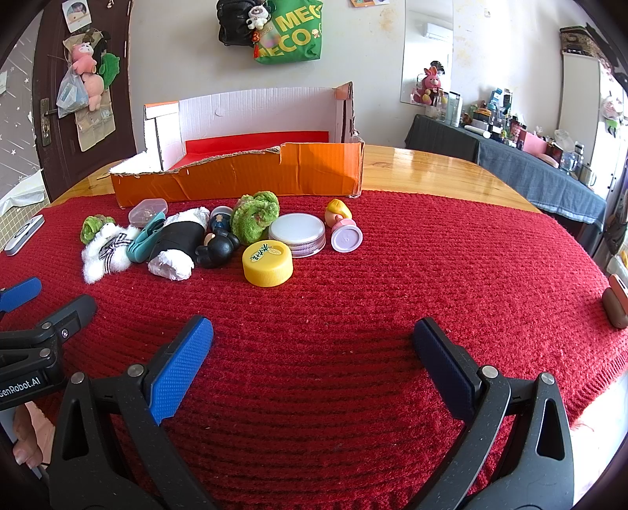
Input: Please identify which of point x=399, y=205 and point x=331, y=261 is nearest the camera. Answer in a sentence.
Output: Comparing point x=399, y=205 and point x=331, y=261, the smaller distance from the camera belongs to point x=331, y=261.
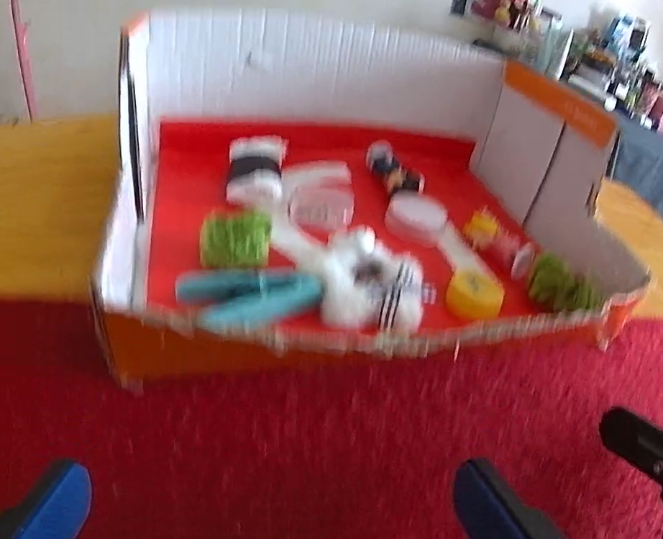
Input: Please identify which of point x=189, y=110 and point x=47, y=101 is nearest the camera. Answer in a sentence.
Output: Comparing point x=189, y=110 and point x=47, y=101, the smaller distance from the camera belongs to point x=189, y=110.
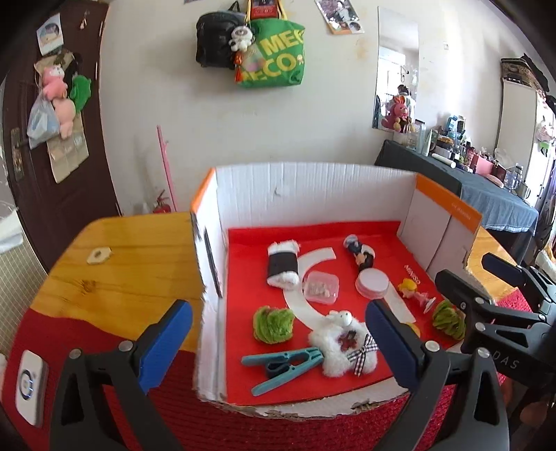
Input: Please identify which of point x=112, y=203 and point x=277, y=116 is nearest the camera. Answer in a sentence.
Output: Comparing point x=112, y=203 and point x=277, y=116, the smaller distance from the camera belongs to point x=277, y=116.
